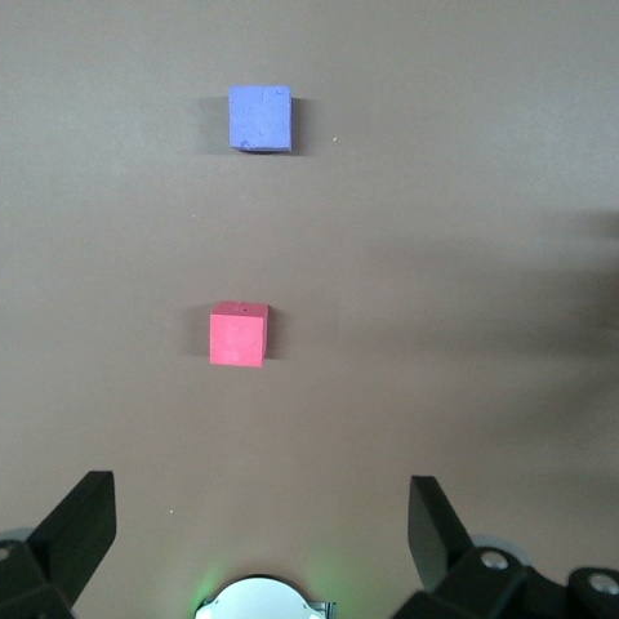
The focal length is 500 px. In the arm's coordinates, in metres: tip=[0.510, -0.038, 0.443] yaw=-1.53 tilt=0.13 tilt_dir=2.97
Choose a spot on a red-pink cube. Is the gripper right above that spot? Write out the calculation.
Red-pink cube: at (236, 323)
Spot straight below the gripper: (296, 286)
Gap right in the image: about -0.065 m
Gap up in the image: about -0.030 m
Image right, in the arm's axes = (cos(yaw), sin(yaw)) = (cos(-1.53), sin(-1.53)) = (0.041, -0.999)
Image up, in the arm's axes = (-sin(yaw), cos(yaw)) = (0.999, 0.041)
Move = gap right * image right + gap up * image up = -0.065 * (0.041, -0.999) + (-0.030) * (0.999, 0.041) = (-0.033, 0.064) m
Goal = tip + move = (0.510, -0.038) + (-0.033, 0.064) = (0.477, 0.026) m
Distance to move = sqrt((-0.033)^2 + 0.064^2) = 0.072 m
Lined up (within 0.02 m)? 0.072 >= 0.02, so no
